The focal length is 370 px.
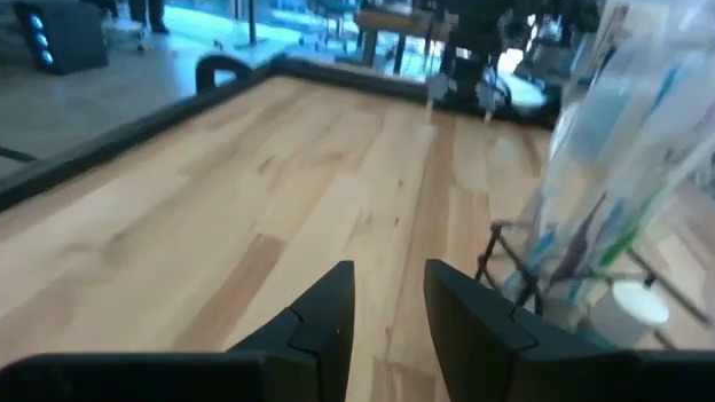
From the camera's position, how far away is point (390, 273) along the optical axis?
0.301 metres

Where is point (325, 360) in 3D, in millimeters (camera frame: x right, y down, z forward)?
(-5, 26, 60)

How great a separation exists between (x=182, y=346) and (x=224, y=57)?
542 mm

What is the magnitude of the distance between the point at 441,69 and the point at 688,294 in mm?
499

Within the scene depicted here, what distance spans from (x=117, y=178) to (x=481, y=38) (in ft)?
1.847

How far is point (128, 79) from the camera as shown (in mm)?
3162

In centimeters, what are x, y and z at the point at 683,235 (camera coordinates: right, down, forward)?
(37.1, 3.9, 41.5)

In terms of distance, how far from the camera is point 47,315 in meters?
0.227

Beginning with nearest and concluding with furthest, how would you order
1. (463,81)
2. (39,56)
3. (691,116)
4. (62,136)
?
(691,116) → (463,81) → (62,136) → (39,56)

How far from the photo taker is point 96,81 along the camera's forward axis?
3.023 meters

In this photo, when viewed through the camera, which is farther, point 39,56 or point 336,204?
point 39,56

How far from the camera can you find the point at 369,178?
433 millimetres

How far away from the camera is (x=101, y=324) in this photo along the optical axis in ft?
0.748

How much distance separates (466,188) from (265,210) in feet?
0.778

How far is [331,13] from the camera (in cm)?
468.8

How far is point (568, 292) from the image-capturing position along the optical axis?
0.163 metres

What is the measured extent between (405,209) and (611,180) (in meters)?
0.248

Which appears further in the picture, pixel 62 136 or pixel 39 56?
pixel 39 56

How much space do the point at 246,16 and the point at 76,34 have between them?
87.91 inches

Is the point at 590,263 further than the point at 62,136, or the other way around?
the point at 62,136

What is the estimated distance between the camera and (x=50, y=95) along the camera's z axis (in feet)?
8.839

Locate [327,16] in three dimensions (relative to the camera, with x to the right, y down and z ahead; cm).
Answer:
(-38.4, -233.4, 470.4)

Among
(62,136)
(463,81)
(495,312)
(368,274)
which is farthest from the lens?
(62,136)
